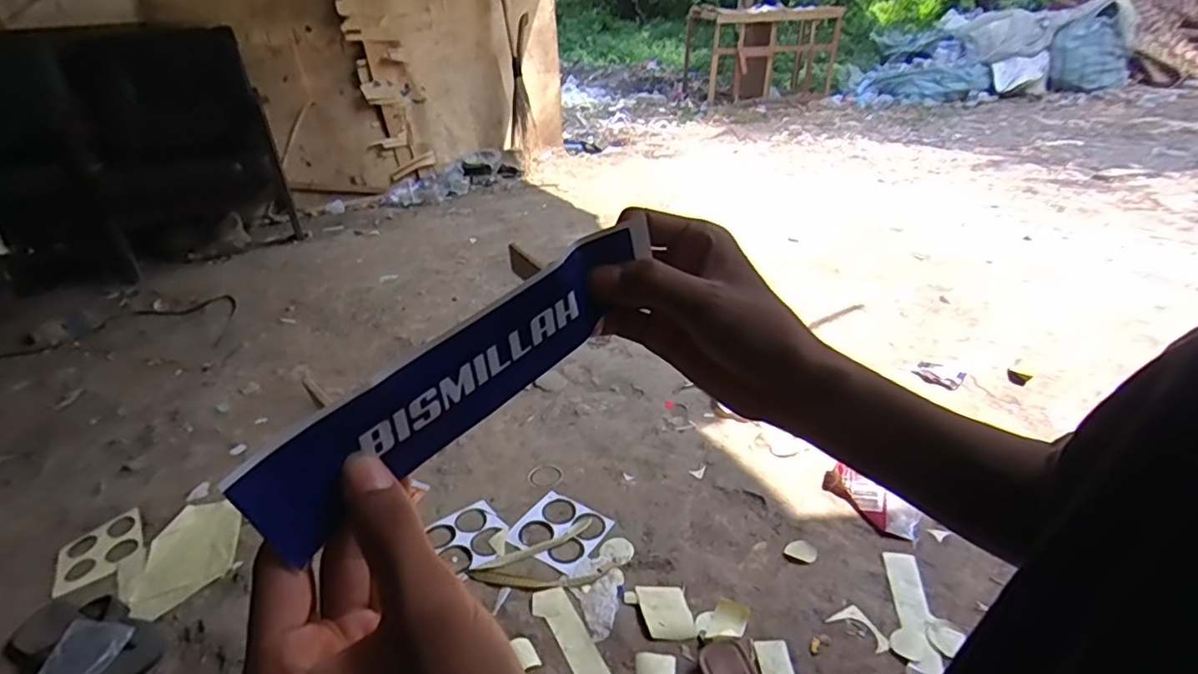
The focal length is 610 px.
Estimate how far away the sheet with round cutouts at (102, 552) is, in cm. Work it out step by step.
Edge pixels: (53, 579), (142, 531)
True size ~ 17.9 cm
Apparent size = sqrt((142 - 53)**2 + (579 - 531)**2) = 101 px
Depth = focal length * true size / apparent size = 610 * 17.9 / 101 = 108.1 cm
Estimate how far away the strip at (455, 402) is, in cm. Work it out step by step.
Edge pixels: (255, 531), (645, 217)
True size ~ 20.9 cm
Apparent size = sqrt((645 - 255)**2 + (531 - 217)**2) = 501 px
Depth = focal length * true size / apparent size = 610 * 20.9 / 501 = 25.4 cm
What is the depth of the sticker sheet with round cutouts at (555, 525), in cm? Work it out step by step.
Edge pixels: (526, 512), (594, 551)
True size ~ 13.1 cm
Apparent size = sqrt((594 - 526)**2 + (551 - 512)**2) = 78 px
Depth = focal length * true size / apparent size = 610 * 13.1 / 78 = 102.4 cm
